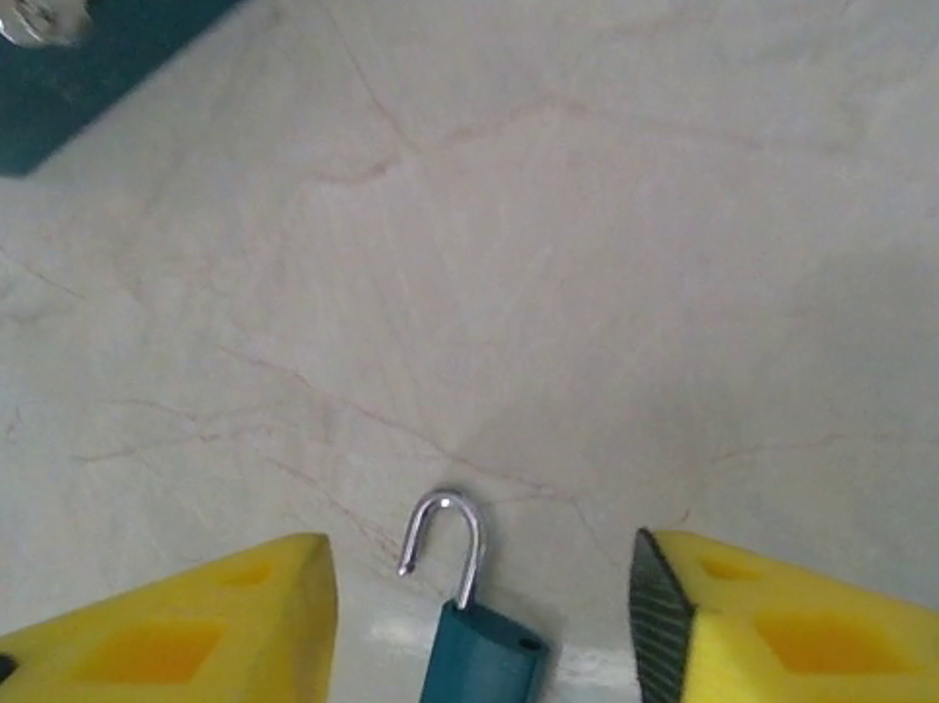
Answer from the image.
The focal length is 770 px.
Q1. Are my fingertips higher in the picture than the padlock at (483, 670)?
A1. Yes.

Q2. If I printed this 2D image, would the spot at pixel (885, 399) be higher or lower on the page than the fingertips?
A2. Higher.

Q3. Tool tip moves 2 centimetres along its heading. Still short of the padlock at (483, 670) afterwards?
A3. Yes.

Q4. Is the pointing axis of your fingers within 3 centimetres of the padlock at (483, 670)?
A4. No.

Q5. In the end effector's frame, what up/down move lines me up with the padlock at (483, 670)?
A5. Down 7.0 centimetres.

